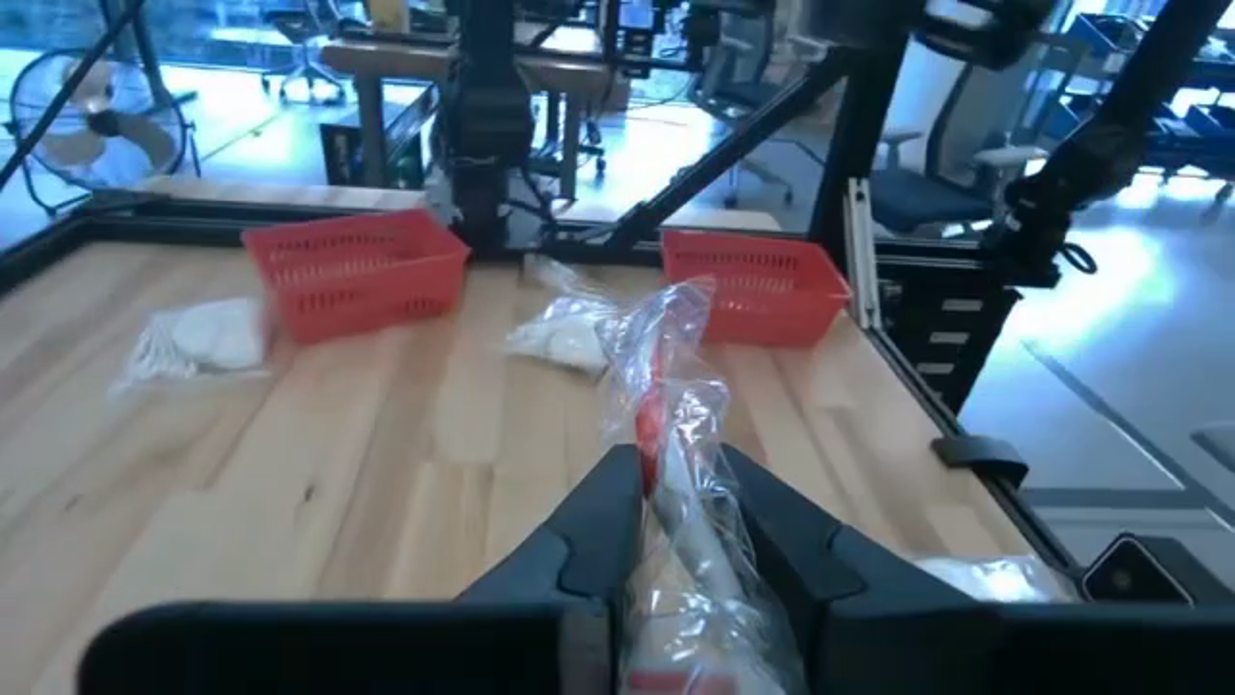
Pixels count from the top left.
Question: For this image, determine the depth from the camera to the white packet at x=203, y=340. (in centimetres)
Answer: Looks like 44.0 centimetres.

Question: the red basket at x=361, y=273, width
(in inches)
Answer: Roughly 5.8 inches.

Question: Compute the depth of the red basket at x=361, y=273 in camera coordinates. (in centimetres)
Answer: The depth is 47.3 centimetres.

